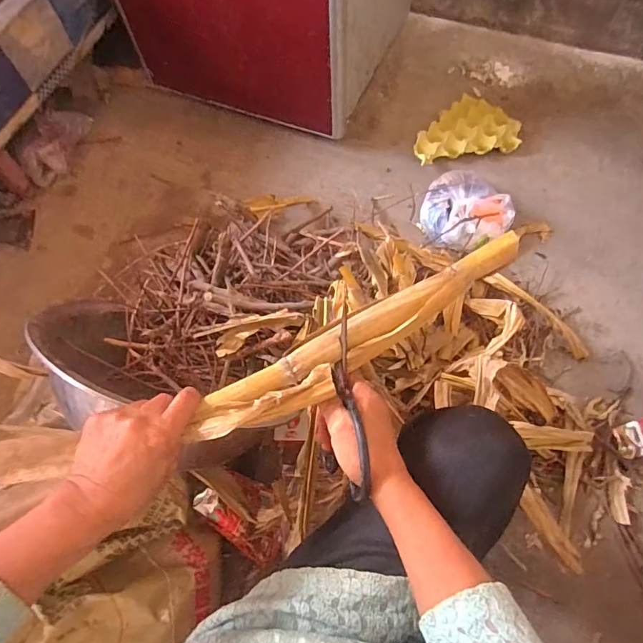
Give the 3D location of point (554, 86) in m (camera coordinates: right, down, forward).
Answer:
(0.631, -0.632, 1.225)

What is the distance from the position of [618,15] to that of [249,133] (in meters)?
1.028

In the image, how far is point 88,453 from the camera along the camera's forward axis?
358 mm

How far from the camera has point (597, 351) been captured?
3.001 ft

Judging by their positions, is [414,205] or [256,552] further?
[414,205]

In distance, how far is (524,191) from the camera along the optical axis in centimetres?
108.7

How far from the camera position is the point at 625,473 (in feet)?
2.607

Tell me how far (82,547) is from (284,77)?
1031 millimetres

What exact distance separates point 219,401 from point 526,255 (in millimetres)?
858

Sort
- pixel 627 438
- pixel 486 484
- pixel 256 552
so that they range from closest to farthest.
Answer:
1. pixel 486 484
2. pixel 256 552
3. pixel 627 438

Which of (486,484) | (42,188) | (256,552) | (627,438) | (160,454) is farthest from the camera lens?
(42,188)

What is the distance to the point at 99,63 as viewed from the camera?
1138 mm

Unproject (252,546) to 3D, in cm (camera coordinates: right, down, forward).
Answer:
(-11.2, 36.8, 69.8)

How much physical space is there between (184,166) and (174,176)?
1.47 inches

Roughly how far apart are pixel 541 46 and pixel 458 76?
0.276 meters

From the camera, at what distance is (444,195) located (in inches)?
38.70

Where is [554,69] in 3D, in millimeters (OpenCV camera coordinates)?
(644, -690, 1254)

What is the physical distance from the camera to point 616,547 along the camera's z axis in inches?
29.26

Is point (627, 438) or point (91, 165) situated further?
point (91, 165)

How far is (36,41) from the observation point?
939mm

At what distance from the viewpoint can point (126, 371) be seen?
0.701 m

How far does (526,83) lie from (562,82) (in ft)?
0.315

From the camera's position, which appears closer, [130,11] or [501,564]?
[501,564]
